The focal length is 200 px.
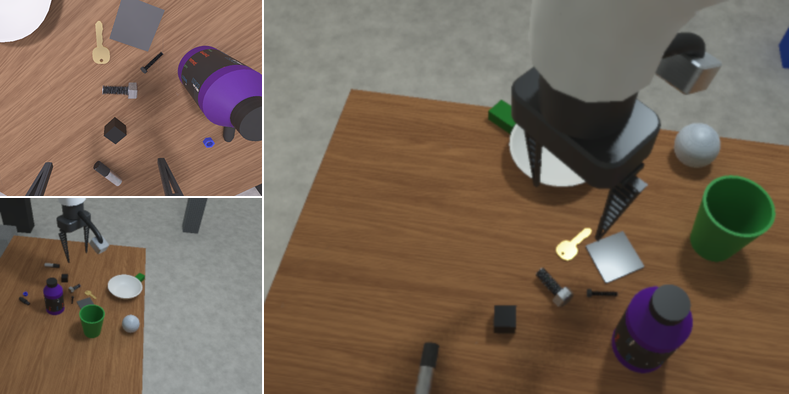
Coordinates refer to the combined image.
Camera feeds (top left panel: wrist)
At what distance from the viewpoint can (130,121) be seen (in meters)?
0.269

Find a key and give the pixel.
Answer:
[100, 48]

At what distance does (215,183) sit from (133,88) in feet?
0.761

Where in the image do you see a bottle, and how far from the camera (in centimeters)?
(230, 93), 15.3 centimeters

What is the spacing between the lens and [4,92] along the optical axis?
23.8 cm

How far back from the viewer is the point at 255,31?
0.223 meters

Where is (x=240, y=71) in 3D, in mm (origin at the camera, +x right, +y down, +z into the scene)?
(84, -20, 157)

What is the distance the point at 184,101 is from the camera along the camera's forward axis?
260 mm

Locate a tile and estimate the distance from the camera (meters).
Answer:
(136, 23), 0.207 meters

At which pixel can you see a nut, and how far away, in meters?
(209, 144), 0.293 meters

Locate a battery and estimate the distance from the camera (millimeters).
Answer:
(107, 173), 296 millimeters

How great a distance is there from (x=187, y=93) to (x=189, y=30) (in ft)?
0.252

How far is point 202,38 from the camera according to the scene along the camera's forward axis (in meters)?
0.222

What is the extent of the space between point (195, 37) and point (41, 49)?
0.563 ft

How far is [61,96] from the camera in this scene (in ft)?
0.803

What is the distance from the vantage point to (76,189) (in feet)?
1.075

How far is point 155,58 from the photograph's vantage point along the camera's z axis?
8.84 inches

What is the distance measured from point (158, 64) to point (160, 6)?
2.42 inches

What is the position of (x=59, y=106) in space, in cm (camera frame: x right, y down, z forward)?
(-9.2, 1.1, 25.2)

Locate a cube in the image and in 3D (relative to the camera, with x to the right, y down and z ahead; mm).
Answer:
(115, 131), at (-20, 41, 249)
